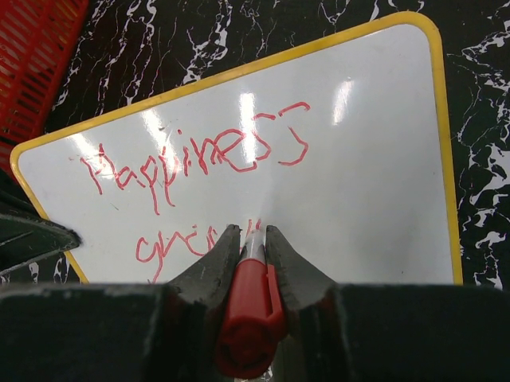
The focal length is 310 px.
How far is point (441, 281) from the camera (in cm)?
22.0
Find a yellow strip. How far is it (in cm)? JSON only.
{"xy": [418, 20], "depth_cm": 15.9}
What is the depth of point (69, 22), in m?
0.521
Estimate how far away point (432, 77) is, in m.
0.169
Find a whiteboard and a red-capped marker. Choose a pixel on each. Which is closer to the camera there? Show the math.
Whiteboard: at (317, 141), depth ≈ 19.3 cm
Red-capped marker: at (253, 326), depth ≈ 6.4 cm
Comparison: 6.4 < 19.3
Answer: red-capped marker
